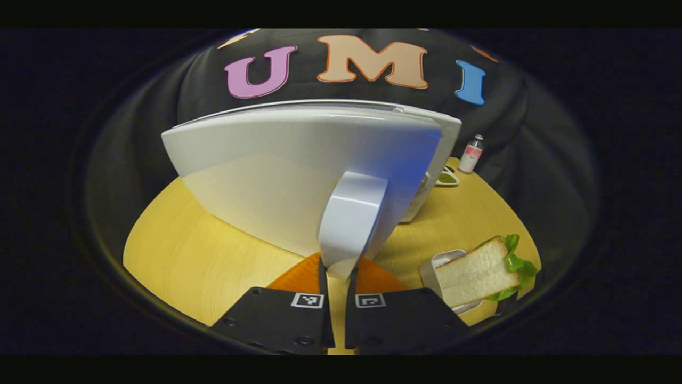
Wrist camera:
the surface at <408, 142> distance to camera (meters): 0.07
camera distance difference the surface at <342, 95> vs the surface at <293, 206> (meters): 0.31
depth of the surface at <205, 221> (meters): 0.28
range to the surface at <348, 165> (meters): 0.09
